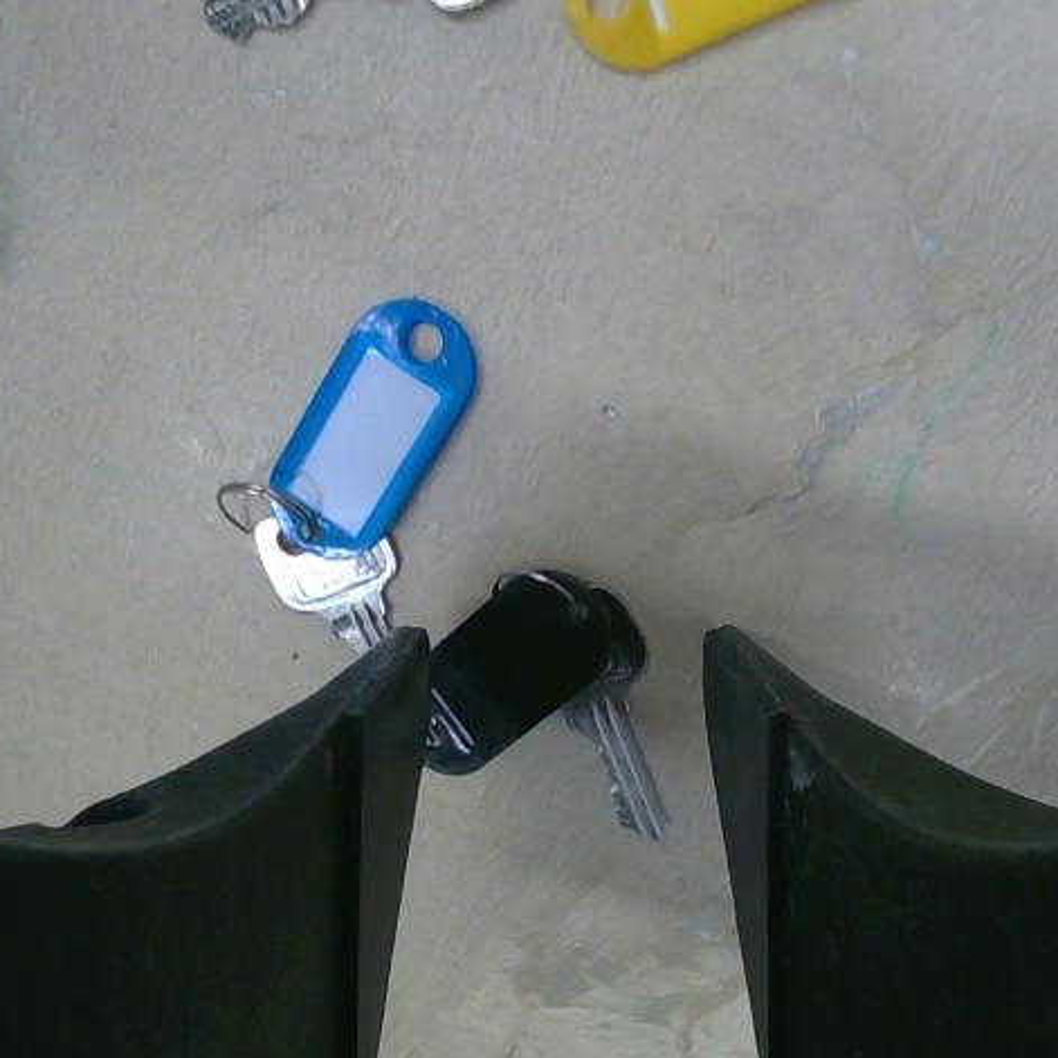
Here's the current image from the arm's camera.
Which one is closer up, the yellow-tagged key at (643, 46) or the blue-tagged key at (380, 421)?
the yellow-tagged key
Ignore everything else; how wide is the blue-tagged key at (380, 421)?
23 mm
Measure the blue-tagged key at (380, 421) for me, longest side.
49 mm
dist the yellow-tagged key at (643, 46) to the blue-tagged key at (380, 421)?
69 mm
